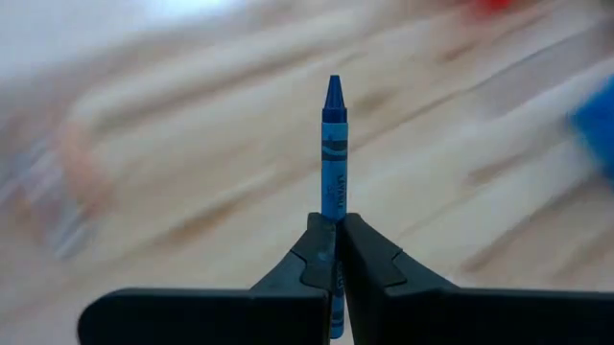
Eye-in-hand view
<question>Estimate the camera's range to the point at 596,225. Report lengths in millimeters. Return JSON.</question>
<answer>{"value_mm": 293}</answer>
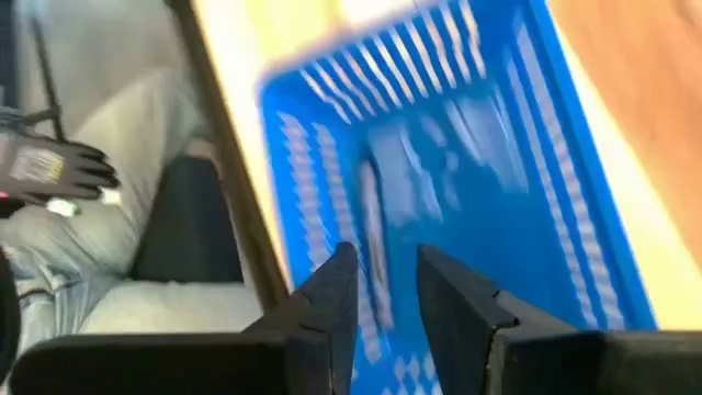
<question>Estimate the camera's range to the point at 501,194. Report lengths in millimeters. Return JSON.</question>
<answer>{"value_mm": 165}</answer>
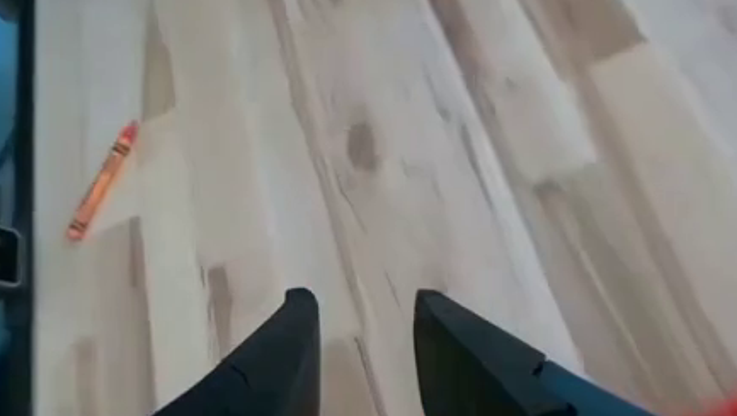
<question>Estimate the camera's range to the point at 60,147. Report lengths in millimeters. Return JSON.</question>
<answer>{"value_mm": 403}</answer>
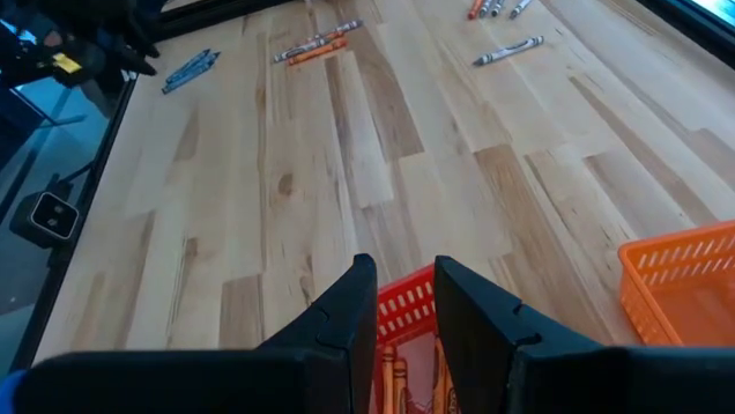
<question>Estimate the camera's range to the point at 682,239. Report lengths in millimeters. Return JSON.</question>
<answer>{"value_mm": 226}</answer>
